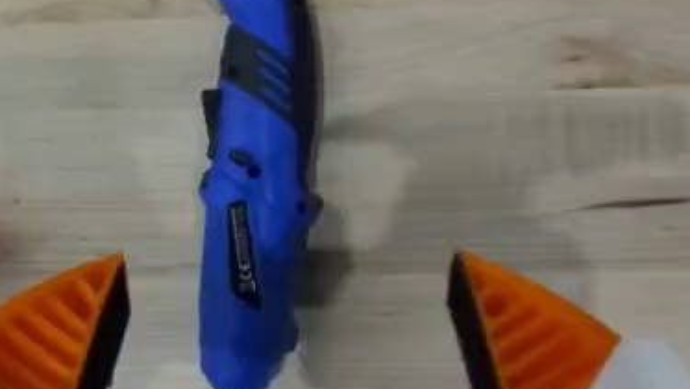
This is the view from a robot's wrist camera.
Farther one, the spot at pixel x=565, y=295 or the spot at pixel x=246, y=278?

the spot at pixel x=565, y=295

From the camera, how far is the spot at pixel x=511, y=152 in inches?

~14.1 inches

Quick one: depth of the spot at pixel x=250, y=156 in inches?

~12.5 inches

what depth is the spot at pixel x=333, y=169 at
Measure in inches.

~14.1 inches

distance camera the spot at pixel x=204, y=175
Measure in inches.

~12.8 inches

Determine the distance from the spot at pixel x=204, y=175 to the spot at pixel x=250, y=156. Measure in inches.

~1.1 inches

